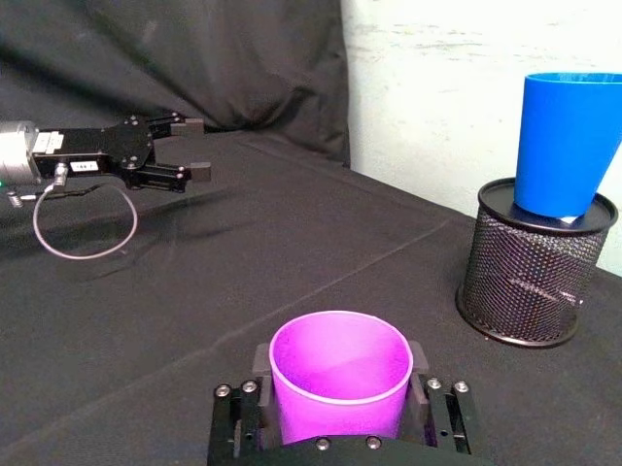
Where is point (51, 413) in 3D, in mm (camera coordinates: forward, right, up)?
(241, -165, -114)

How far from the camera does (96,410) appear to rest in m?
0.241

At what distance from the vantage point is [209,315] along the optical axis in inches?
12.49

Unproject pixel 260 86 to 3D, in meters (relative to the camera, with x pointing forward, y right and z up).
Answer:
(0.763, -0.098, 0.294)

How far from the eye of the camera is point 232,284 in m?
0.353

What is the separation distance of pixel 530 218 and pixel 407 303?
120mm

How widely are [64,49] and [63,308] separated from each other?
0.511 meters

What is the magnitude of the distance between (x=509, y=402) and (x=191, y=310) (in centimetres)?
24.4

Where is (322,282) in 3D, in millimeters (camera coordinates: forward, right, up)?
(352, 11, -45)

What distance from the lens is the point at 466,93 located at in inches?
27.46

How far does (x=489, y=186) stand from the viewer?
288 millimetres

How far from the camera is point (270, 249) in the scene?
0.407 metres

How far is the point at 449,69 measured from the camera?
2.331ft

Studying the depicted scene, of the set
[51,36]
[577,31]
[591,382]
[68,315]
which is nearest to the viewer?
[591,382]

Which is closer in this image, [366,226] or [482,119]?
[366,226]

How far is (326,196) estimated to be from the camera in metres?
0.519

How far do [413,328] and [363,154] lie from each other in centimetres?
75.4

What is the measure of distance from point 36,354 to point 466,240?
0.399 meters

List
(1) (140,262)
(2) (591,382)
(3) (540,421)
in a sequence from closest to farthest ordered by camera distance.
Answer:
(3) (540,421) → (2) (591,382) → (1) (140,262)

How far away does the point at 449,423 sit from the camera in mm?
125

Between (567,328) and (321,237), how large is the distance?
0.238 m

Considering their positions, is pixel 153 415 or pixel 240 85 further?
pixel 240 85

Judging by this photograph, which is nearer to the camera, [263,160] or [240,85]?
[263,160]
